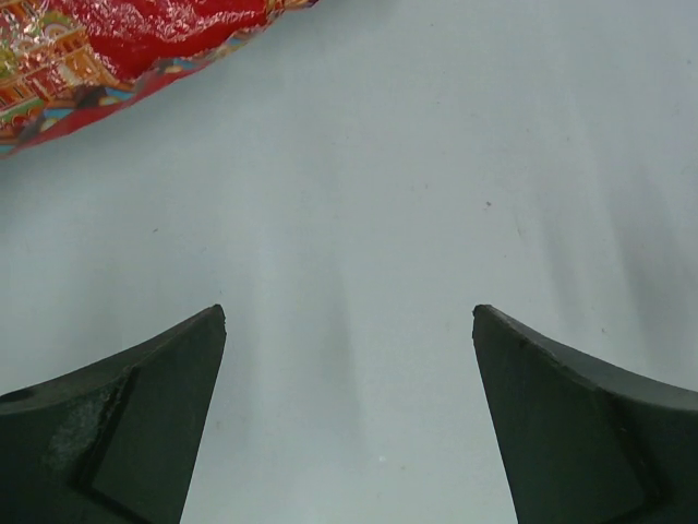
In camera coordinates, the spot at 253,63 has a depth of 32.4 cm.
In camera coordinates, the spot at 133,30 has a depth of 19.1 cm.
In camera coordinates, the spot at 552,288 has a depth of 35.0 cm.
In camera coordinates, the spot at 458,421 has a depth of 28.8 cm.
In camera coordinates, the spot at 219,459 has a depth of 23.6 cm.
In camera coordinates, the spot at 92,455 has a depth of 7.3 cm.
